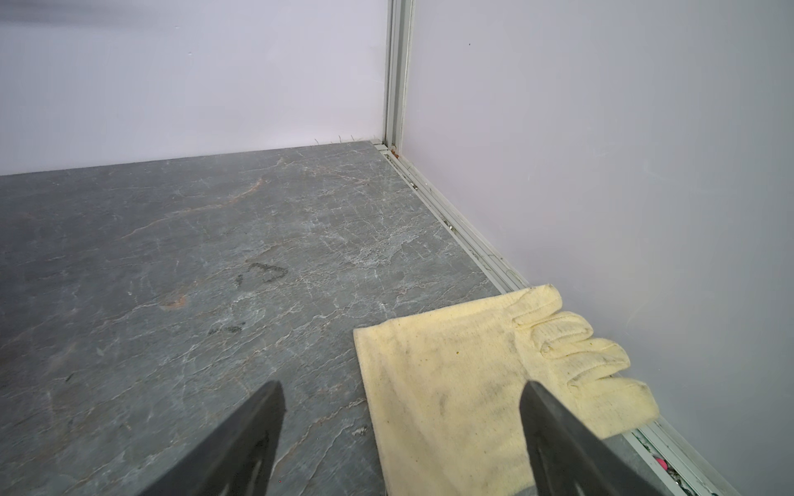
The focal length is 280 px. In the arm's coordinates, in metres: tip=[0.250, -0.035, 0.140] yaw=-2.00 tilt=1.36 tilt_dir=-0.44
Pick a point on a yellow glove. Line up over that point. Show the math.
Yellow glove: pixel (451, 377)
Going straight down, the gripper lands at: (385, 495)
Gap right in the picture ≈ 0.053 m
Gap up in the picture ≈ 0.070 m
Picture right, in the arm's axes = (cos(yaw), sin(yaw)) = (cos(-2.00), sin(-2.00)) = (-0.416, -0.909)
Picture up, in the arm's axes = (-sin(yaw), cos(yaw)) = (0.909, -0.416)
Move = gap right × picture right + gap up × picture up = 0.053 × (-0.416, -0.909) + 0.070 × (0.909, -0.416) = (0.042, -0.077) m
Target = tip + move = (0.250, -0.035) + (0.042, -0.077) = (0.292, -0.112) m
Length of the move = √(0.042² + (-0.077)²) = 0.088 m
Already lined up (within 0.02 m)? 0.088 ≥ 0.02, so no
